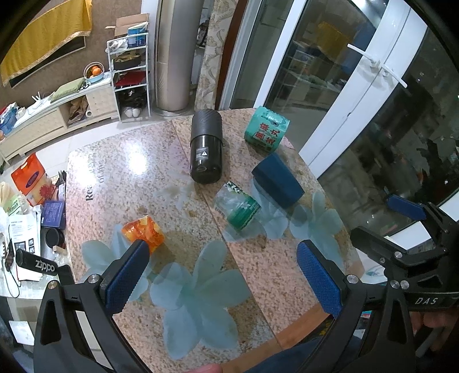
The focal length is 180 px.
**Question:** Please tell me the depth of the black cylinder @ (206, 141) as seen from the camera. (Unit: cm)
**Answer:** 35.4 cm.

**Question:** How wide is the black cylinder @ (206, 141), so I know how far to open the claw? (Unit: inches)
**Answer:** Just about 2.7 in.

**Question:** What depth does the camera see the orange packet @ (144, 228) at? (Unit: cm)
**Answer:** Maybe 25.6 cm.

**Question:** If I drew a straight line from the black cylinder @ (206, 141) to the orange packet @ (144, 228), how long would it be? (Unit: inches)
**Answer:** roughly 8.2 in

